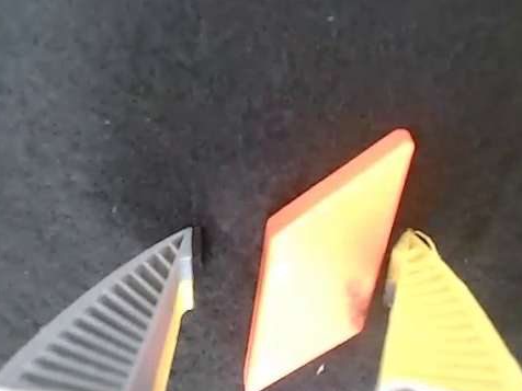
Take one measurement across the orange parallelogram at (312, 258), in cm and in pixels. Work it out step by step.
Real span: about 2.7 cm
Edge pixels: (265, 245), (376, 277)
Apparent span = sqrt((376 - 265)^2 + (277 - 245)^2) = 116 px
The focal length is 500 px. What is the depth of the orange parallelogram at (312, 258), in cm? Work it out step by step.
Depth = focal length * real span / apparent span = 500 * 2.7 / 116 = 11.6 cm
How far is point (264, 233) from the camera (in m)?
0.12
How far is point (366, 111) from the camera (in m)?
0.10
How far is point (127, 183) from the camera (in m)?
0.11
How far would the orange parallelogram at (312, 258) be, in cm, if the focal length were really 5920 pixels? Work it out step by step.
Depth = focal length * real span / apparent span = 5920 * 2.7 / 116 = 137.8 cm
